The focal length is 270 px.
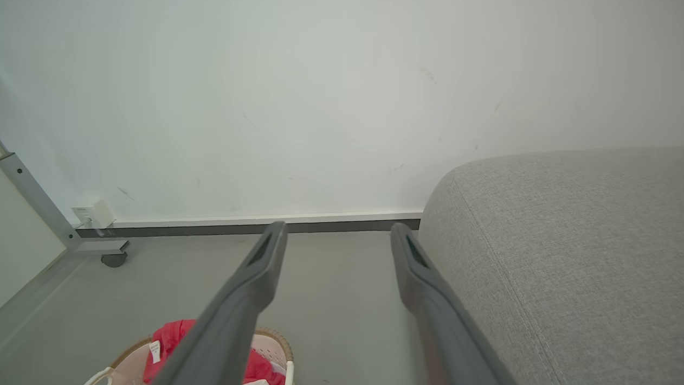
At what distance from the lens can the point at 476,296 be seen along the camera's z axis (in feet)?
0.851

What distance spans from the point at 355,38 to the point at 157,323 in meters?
0.781

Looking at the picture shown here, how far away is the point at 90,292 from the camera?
69.6cm

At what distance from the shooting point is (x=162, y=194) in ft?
2.611

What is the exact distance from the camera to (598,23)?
1.611ft

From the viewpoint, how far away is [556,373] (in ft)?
0.558

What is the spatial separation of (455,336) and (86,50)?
0.897 metres

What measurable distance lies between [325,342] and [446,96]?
58.8cm

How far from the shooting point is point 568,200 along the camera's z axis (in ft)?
0.926

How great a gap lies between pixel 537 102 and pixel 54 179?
1380mm

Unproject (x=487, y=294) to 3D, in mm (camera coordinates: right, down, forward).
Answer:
(143, 100, 249)

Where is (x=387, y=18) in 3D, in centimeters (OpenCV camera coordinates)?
(8.7, -33.6, 52.7)

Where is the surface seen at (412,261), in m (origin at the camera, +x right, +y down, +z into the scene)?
(0.023, 0.022, 0.084)

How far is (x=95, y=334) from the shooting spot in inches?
22.83

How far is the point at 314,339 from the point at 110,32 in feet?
2.639

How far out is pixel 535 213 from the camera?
0.921ft

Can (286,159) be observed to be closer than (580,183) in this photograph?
No

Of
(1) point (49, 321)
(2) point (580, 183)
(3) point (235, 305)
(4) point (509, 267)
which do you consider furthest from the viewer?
(1) point (49, 321)

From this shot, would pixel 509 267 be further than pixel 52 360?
No

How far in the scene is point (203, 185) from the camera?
76.7 cm

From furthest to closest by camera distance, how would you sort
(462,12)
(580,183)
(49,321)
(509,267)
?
(49,321) > (462,12) > (580,183) > (509,267)

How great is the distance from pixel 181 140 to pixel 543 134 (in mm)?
900

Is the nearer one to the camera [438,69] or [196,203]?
[438,69]
